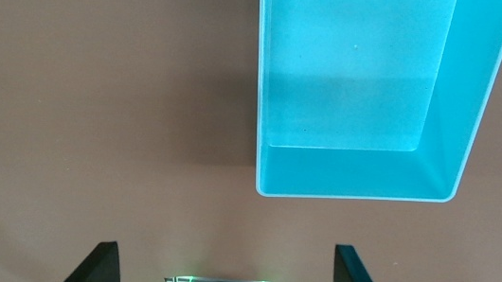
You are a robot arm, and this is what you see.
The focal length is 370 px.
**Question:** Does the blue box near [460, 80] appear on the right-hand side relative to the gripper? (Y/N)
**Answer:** Y

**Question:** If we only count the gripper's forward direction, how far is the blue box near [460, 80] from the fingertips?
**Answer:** approx. 27 centimetres

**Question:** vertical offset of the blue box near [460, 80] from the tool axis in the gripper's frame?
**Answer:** up: 8 centimetres

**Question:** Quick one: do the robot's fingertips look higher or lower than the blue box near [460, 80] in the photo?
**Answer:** lower

